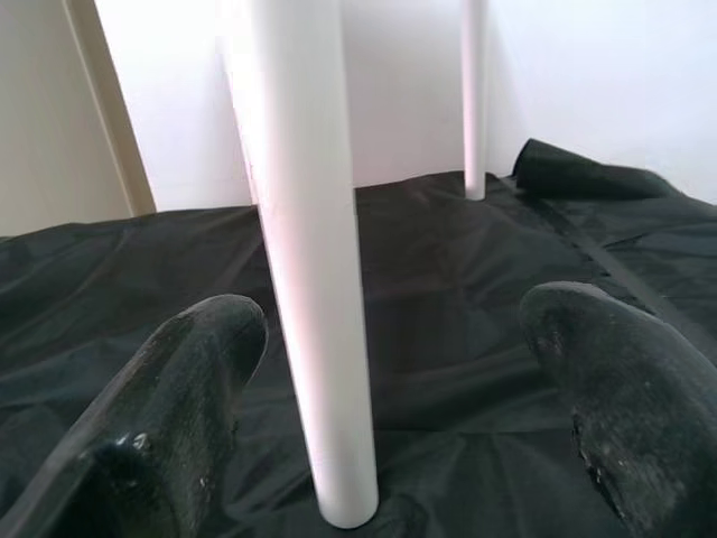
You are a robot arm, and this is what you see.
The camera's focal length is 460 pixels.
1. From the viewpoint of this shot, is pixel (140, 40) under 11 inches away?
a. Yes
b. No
b
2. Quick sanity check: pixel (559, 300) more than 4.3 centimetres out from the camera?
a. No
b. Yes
b
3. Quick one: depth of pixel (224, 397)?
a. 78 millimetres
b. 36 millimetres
a
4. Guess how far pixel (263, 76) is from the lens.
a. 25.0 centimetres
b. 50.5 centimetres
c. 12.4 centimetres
c
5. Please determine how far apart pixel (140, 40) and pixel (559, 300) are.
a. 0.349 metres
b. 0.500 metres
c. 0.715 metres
c
